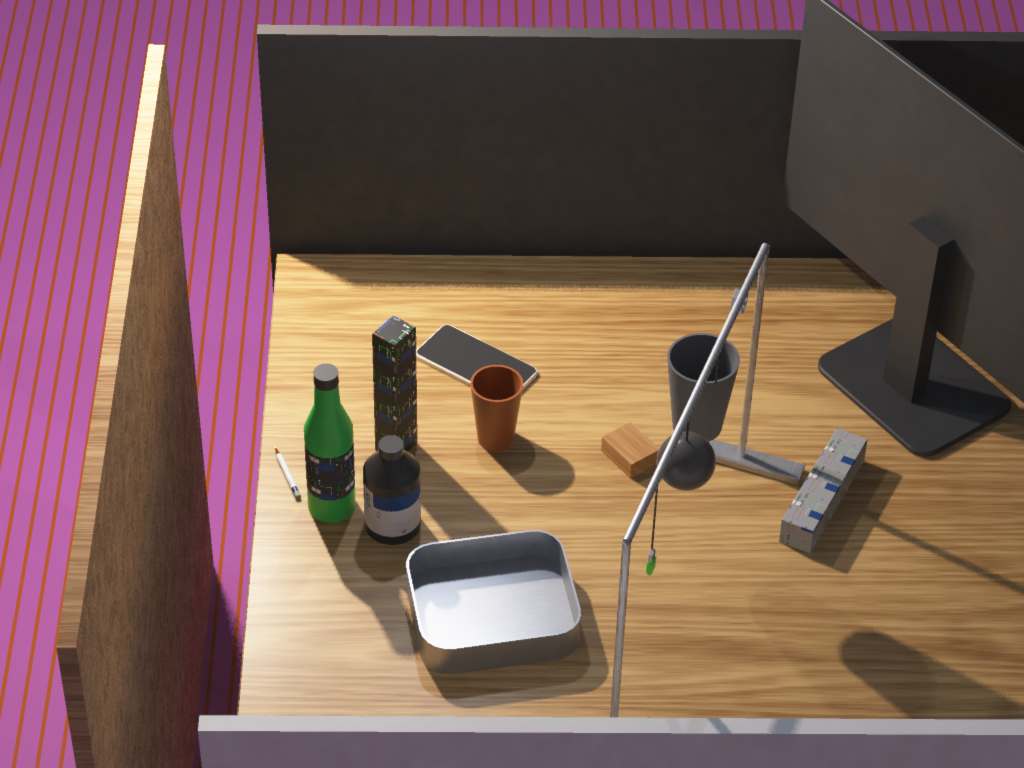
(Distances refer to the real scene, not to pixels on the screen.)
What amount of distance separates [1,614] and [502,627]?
3.799 feet

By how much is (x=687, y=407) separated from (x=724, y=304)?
2.251 ft

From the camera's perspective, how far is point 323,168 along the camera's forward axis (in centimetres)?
347.4

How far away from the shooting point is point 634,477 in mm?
3269

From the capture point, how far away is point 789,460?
327.9 cm

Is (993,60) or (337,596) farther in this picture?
(993,60)

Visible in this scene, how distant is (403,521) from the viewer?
3155 mm

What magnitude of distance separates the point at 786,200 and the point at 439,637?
808mm

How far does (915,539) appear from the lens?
320.2 centimetres

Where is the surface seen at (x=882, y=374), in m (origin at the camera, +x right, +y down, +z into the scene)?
(0.487, -0.012, 3.397)

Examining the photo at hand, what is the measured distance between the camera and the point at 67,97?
15.937ft

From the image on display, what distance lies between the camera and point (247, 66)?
194.30 inches

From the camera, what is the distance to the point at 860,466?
3.29 metres

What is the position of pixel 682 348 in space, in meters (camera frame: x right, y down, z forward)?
(0.199, -0.041, 3.019)

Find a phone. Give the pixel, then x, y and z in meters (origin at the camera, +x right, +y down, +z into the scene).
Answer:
(467, 355), at (-0.059, -0.038, 3.411)

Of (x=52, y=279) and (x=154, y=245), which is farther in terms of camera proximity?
(x=52, y=279)

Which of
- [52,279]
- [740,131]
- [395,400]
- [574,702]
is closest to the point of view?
[574,702]

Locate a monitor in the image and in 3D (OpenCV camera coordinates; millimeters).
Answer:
[911,231], at (495, -189, 3204)

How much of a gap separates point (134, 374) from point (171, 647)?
54.5 cm
